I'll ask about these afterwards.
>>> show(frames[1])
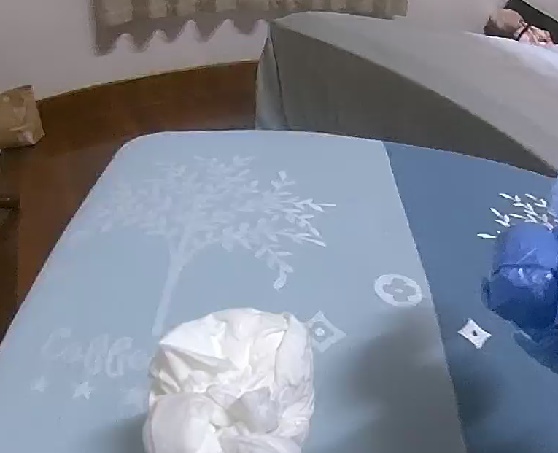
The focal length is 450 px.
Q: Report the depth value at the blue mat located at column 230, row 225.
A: 339 millimeters.
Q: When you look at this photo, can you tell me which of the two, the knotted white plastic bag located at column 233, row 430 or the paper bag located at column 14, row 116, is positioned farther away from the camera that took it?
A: The paper bag.
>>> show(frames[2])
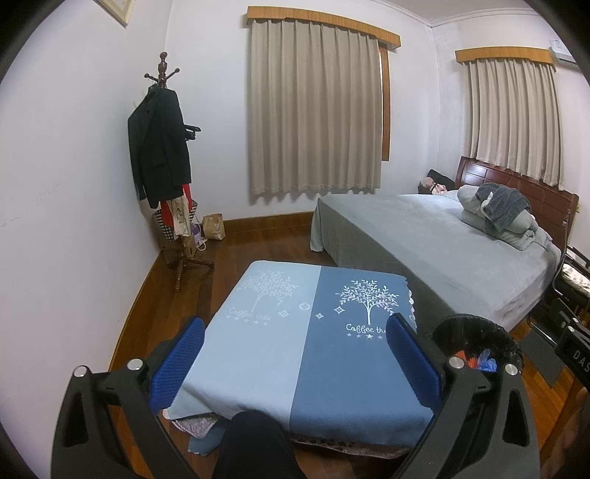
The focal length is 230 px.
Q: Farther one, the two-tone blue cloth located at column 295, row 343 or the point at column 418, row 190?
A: The point at column 418, row 190.
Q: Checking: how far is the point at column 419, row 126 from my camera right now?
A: 2449 millimeters.
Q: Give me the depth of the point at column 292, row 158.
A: 2230 millimeters.
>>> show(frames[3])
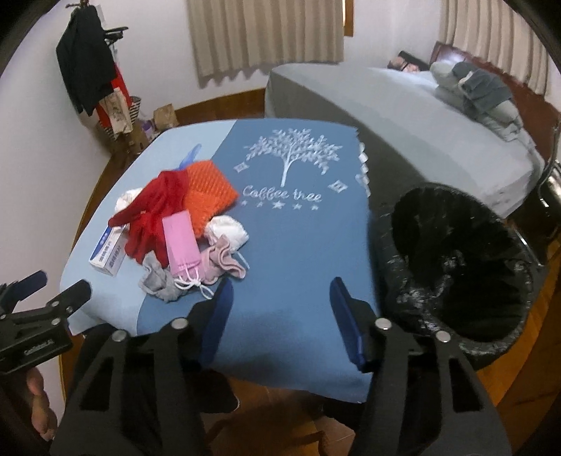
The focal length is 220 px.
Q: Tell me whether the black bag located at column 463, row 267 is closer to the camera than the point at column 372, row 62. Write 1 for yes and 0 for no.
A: 1
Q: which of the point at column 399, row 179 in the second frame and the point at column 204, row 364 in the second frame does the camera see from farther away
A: The point at column 399, row 179 in the second frame.
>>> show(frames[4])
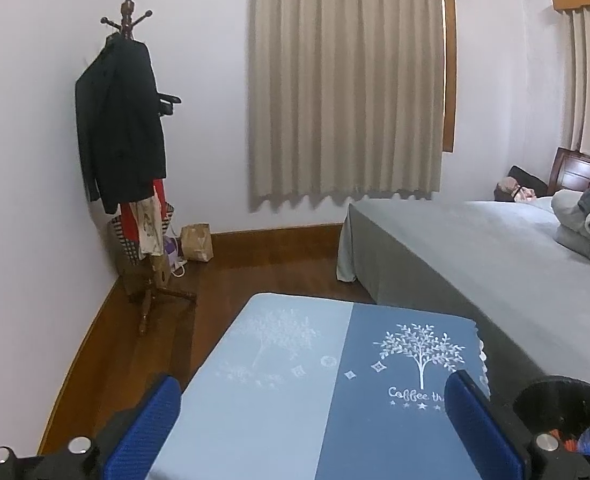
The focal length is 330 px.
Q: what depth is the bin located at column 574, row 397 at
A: 453 millimeters.
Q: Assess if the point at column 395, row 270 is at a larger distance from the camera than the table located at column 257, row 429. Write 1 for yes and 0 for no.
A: 1
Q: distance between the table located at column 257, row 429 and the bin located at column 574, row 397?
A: 671 millimeters.
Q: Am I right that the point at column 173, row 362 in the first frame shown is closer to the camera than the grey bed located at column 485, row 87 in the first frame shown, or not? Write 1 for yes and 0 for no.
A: 1
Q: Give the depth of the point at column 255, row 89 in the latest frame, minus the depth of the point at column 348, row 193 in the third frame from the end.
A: -445 millimeters.
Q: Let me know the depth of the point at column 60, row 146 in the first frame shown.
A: 1727 millimeters.
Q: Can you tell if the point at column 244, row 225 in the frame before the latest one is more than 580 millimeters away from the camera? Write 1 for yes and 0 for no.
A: 0
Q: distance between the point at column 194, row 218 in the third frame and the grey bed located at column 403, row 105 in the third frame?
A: 1051 millimeters.
